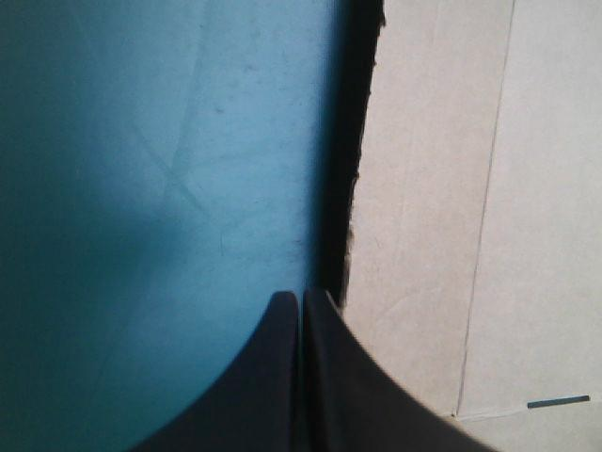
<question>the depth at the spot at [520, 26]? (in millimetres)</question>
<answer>That's 267 millimetres.</answer>
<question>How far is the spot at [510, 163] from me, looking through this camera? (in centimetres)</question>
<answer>Approximately 27.1 centimetres.</answer>
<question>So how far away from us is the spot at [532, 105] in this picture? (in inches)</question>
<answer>The camera is 10.8 inches from the spot at [532, 105].</answer>
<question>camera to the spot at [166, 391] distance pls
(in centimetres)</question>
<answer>20.2 centimetres from the camera.</answer>
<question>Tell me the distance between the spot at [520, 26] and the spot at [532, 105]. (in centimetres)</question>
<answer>Straight line: 4.5 centimetres.</answer>
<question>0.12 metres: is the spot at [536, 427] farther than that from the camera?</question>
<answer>Yes</answer>
